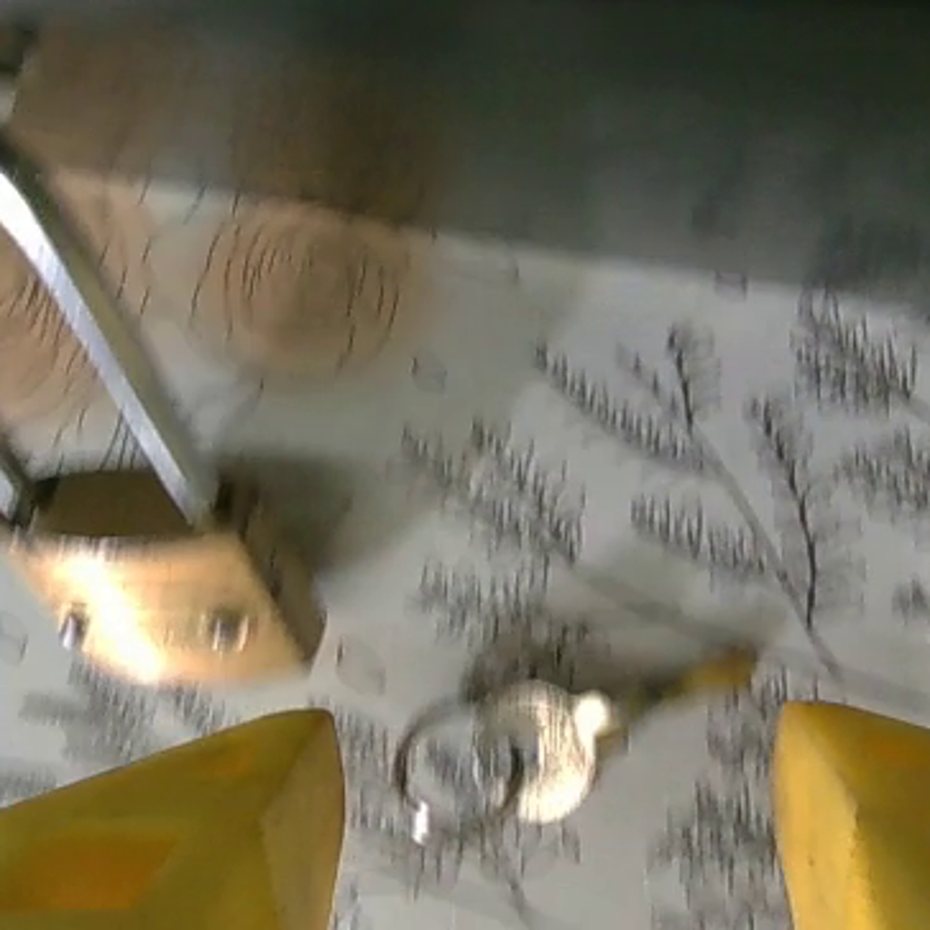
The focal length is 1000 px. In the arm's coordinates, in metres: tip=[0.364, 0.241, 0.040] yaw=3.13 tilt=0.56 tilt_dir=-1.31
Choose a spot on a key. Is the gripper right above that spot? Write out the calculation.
Key: pixel (548, 747)
Spot straight below the gripper: (591, 699)
Error right in the image ≈ -0.006 m
Error up in the image ≈ -0.005 m
Image right, in the arm's axes = (cos(yaw), sin(yaw)) = (cos(3.13), sin(3.13)) = (-1.000, 0.012)
Image up, in the arm's axes = (-sin(yaw), cos(yaw)) = (-0.012, -1.000)
Move = error right * image right + error up * image up = -0.006 * (-1.000, 0.012) + (-0.005) * (-0.012, -1.000) = (0.006, 0.005) m
Target = tip + move = (0.364, 0.241) + (0.006, 0.005) = (0.370, 0.246) m
Distance to move = sqrt(0.006^2 + 0.005^2) = 0.008 m
Lined up (within 0.02 m)? 0.008 < 0.02, so yes
